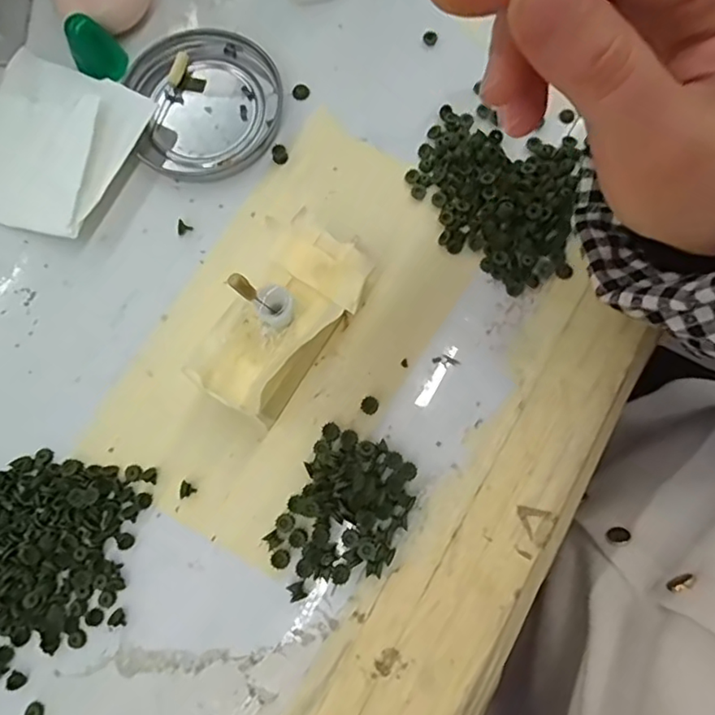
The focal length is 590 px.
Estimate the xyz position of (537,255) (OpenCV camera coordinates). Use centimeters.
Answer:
(8.2, -4.6, 26.6)

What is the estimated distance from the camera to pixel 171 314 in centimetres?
27.2

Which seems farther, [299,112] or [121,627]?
[299,112]

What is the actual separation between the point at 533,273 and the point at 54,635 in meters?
0.254

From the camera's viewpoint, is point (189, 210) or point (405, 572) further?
point (189, 210)

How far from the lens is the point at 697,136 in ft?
0.483

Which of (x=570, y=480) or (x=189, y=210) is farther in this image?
(x=189, y=210)

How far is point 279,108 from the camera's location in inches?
11.32

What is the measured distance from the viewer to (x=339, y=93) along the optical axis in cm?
29.4

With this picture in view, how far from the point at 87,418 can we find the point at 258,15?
215 mm

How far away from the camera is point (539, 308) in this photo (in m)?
0.264

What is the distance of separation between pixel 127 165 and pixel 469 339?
18.0 centimetres

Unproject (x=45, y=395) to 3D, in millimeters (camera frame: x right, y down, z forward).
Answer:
(-141, 17, 264)

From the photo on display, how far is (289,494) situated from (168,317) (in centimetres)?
10.0

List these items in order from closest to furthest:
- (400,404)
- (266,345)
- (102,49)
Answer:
(266,345) < (400,404) < (102,49)

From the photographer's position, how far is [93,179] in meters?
0.270

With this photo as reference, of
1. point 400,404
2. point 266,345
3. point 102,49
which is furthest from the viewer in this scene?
point 102,49

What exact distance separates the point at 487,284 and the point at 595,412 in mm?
73

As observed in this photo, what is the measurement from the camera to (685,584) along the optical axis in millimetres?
220

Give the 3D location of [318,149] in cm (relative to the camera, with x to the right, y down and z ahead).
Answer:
(-1.9, -10.2, 28.7)

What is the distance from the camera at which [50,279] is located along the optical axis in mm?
277

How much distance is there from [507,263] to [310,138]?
0.114m

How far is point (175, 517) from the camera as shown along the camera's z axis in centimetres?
24.9
